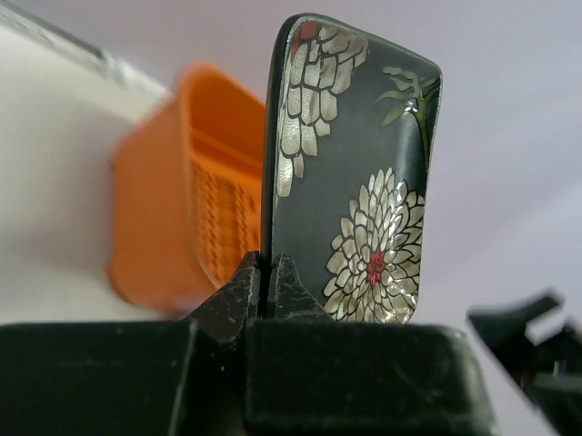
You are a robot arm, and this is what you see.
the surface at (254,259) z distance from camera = 13 centimeters.
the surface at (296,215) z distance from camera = 17 centimeters.
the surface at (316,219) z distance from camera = 18 centimeters.
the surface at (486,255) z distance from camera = 84 centimeters.
